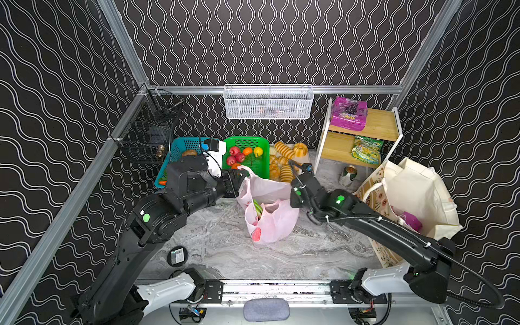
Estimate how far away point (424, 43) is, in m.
0.80
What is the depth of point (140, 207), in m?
0.37
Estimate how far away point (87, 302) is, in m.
0.36
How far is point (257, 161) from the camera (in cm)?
114.4
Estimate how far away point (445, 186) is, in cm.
72.3
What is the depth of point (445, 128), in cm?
72.7
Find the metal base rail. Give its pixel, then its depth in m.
(337, 293), 0.751 m
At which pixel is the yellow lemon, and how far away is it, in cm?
(257, 151), 115.9 cm
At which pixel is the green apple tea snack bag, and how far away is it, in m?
(367, 149), 0.974 m
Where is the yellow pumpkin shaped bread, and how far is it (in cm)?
(300, 149), 117.9 cm
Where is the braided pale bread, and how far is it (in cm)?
(274, 160), 113.1 cm
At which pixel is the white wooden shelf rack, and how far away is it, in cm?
(383, 125), 87.1 cm
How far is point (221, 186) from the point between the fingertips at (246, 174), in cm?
11.4
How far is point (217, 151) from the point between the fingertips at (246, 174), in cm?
11.9
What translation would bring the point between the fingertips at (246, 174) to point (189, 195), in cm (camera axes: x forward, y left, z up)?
-17.0, 10.0, -4.2
